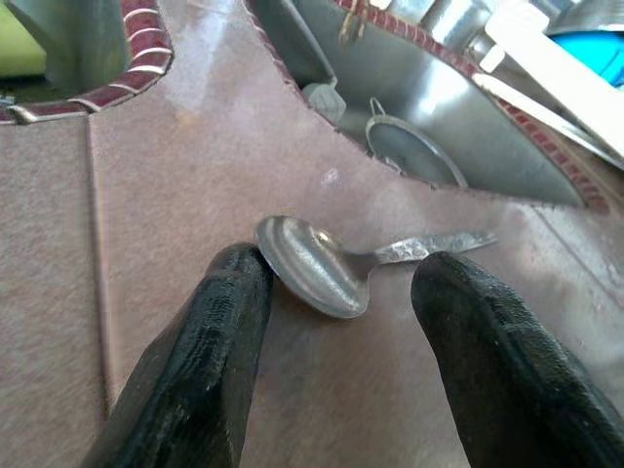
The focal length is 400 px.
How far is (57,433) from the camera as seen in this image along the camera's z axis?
0.070 meters

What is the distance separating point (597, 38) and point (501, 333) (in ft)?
2.072

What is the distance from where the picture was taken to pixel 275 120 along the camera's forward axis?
0.182m

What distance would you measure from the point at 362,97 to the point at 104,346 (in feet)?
1.803

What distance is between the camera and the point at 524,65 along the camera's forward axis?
524mm

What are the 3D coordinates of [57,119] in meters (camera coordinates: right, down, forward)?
(-0.079, -0.034, 0.119)

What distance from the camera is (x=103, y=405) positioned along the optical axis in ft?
0.248

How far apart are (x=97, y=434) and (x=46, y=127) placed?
89mm

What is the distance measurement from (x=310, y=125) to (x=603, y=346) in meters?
0.185

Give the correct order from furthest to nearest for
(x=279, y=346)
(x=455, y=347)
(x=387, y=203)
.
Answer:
(x=387, y=203)
(x=279, y=346)
(x=455, y=347)

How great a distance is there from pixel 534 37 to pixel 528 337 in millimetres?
584

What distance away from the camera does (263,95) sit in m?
0.194

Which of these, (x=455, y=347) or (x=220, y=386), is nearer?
(x=220, y=386)

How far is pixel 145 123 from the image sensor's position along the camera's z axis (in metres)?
0.136

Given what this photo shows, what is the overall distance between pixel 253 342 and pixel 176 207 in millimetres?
51

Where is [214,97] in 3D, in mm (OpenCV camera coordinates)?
(-44, -58, 169)

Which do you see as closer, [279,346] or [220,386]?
[220,386]

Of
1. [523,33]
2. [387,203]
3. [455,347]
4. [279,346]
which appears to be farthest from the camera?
[523,33]

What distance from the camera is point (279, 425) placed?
9.0cm

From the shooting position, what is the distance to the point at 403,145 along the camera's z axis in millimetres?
556

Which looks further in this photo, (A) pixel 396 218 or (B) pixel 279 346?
(A) pixel 396 218

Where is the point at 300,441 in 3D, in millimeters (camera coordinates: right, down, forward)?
(-4, 49, 90)

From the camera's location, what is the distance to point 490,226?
0.731 feet
